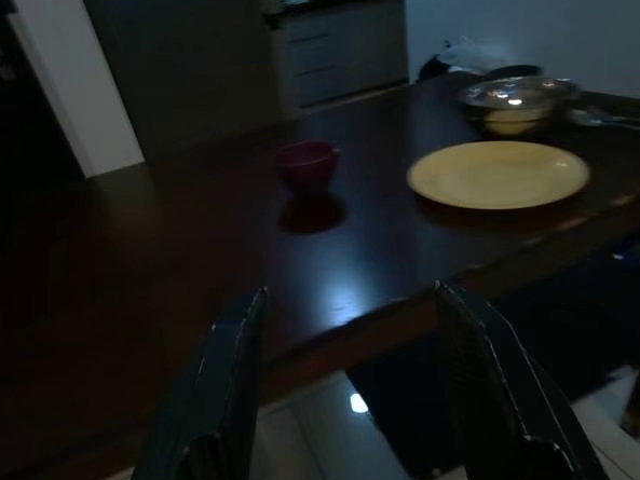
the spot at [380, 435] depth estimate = 967 mm.
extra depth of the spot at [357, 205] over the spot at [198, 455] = 515 mm.
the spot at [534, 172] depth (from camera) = 575 mm.
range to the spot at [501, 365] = 76 mm.
